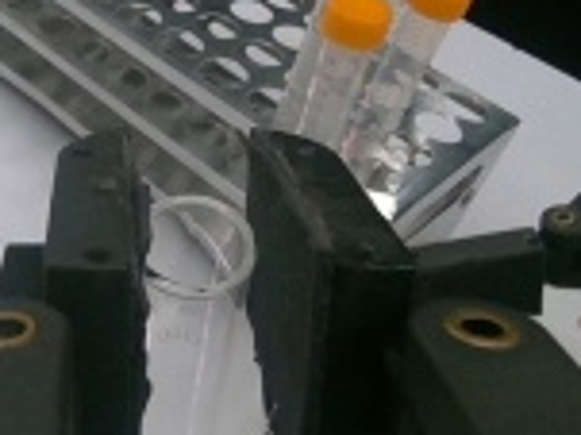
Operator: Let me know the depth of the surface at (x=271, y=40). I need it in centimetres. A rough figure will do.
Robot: 35
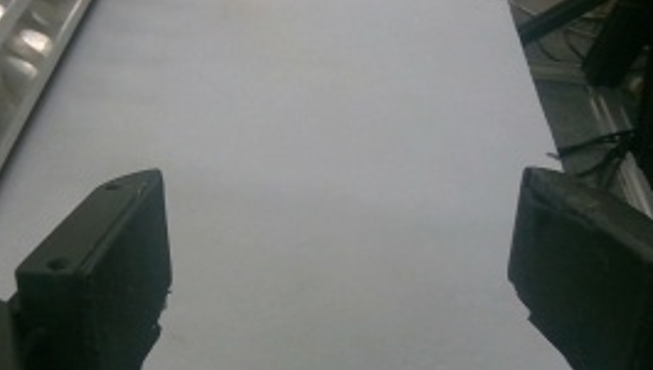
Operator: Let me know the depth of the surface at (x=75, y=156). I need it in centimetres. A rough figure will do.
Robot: 20
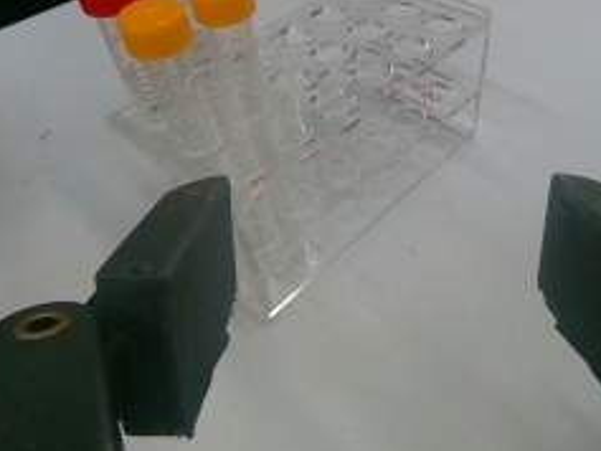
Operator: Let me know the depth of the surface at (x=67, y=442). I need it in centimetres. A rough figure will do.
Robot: 5
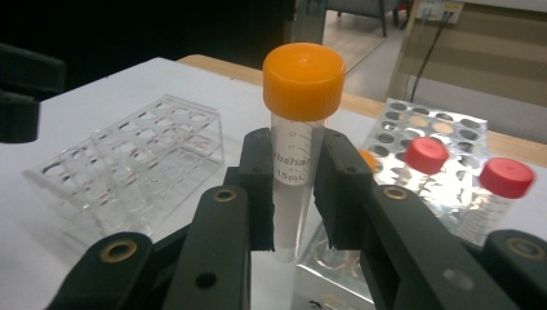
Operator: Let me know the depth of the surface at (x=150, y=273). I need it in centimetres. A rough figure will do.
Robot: 6
